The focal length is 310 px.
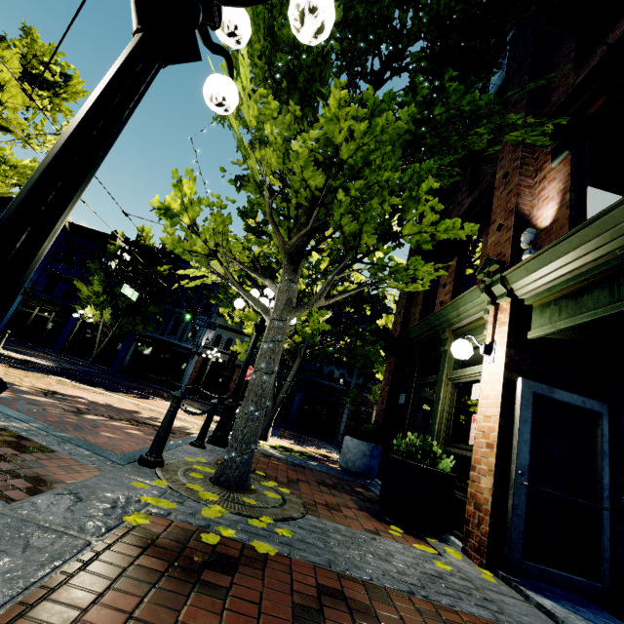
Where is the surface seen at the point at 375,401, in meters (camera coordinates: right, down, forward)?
(4.37, 6.11, 21.36)

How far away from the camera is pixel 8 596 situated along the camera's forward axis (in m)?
1.30

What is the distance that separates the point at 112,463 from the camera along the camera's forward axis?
10.8 ft

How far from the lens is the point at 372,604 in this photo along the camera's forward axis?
218 cm

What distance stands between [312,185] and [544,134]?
429 cm

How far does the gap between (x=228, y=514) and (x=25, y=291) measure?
3337cm

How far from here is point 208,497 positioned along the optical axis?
10.3ft

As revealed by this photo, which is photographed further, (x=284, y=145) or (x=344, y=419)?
(x=344, y=419)

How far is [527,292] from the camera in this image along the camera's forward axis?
442cm

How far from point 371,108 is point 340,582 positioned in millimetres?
4303

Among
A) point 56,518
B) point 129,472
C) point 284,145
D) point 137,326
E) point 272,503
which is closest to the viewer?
point 56,518

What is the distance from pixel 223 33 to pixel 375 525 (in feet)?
17.6

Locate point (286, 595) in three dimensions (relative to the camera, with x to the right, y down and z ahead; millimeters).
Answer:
(-163, 1785, 1966)

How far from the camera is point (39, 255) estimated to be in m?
1.16

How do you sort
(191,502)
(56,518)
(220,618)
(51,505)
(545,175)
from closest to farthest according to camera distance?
(220,618) < (56,518) < (51,505) < (191,502) < (545,175)

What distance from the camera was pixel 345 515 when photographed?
4.20m

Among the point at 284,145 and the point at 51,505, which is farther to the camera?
the point at 284,145

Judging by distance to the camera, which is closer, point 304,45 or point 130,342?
point 304,45

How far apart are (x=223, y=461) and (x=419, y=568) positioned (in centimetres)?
234

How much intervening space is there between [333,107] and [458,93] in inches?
124

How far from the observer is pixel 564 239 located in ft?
12.2

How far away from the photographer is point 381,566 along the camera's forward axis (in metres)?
2.79

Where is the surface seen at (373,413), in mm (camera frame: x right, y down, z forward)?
(4440, 7307, 22375)
